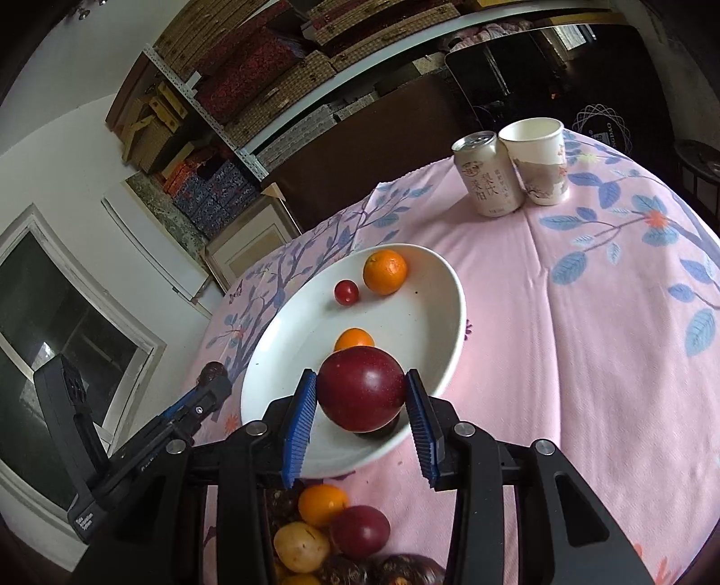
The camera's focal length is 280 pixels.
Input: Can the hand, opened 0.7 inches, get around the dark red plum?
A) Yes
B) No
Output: B
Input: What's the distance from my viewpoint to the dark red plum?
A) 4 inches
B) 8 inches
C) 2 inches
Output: A
